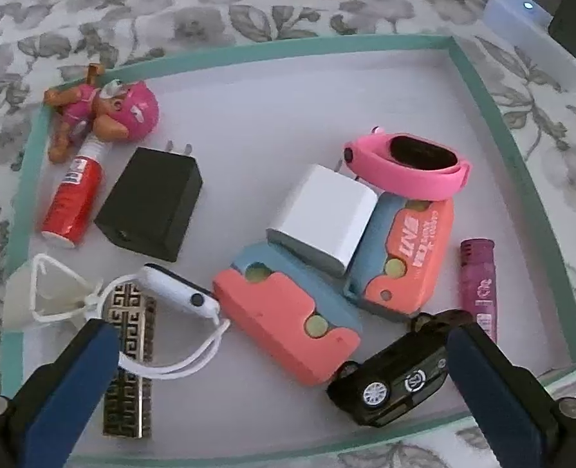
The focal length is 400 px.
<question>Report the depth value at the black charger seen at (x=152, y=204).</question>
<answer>The distance between the lens and the black charger seen at (x=152, y=204) is 18.6 centimetres.</answer>
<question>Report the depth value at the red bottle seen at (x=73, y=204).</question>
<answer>The distance between the lens and the red bottle seen at (x=73, y=204) is 19.8 centimetres.</answer>
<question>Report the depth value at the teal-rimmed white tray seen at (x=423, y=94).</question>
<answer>The distance between the lens and the teal-rimmed white tray seen at (x=423, y=94) is 24.9 centimetres.</answer>
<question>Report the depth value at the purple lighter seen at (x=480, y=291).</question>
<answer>The distance between the lens and the purple lighter seen at (x=480, y=291) is 18.4 centimetres.</answer>
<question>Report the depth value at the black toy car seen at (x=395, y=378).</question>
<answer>The distance between the lens and the black toy car seen at (x=395, y=378) is 15.0 centimetres.</answer>
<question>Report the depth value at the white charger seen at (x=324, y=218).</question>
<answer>The distance between the lens and the white charger seen at (x=324, y=218) is 18.3 centimetres.</answer>
